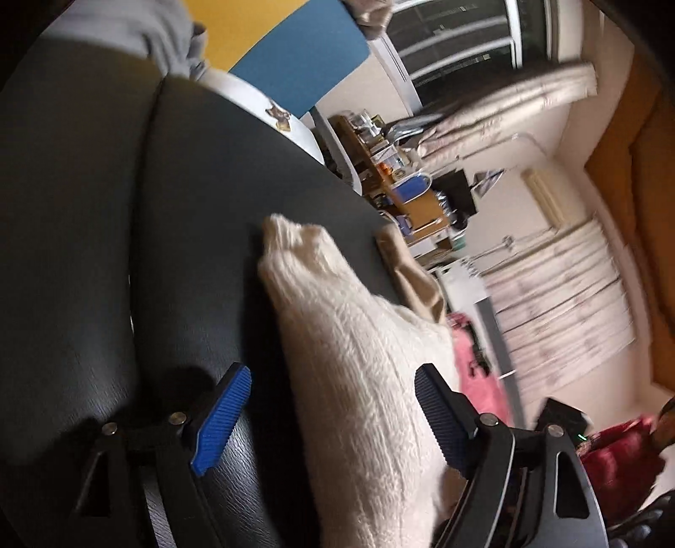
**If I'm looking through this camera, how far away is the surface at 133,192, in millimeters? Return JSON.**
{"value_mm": 129}

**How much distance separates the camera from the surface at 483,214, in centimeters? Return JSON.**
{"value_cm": 252.5}

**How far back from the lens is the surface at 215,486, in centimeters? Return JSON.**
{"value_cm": 9.6}

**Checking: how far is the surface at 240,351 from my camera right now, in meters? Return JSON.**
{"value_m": 0.156}

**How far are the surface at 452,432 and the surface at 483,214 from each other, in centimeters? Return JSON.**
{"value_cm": 312.8}

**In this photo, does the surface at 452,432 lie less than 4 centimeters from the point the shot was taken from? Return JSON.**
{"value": false}

